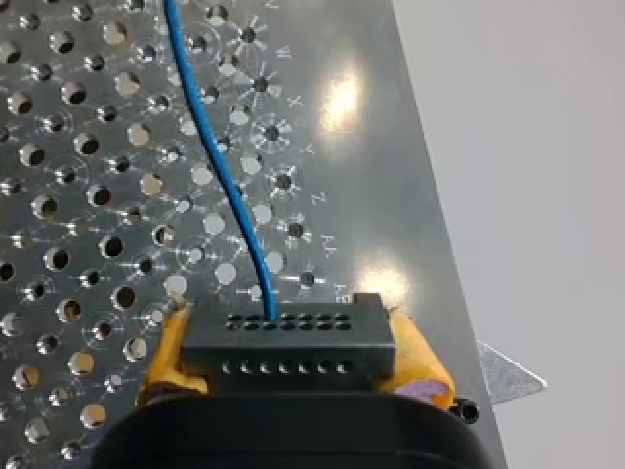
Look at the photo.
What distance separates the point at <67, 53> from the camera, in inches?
9
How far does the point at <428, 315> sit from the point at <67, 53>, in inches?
7
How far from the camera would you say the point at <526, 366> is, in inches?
10
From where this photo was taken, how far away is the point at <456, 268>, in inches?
10
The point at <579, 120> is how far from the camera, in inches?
11
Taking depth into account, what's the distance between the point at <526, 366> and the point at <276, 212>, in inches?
5
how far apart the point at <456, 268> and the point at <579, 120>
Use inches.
4
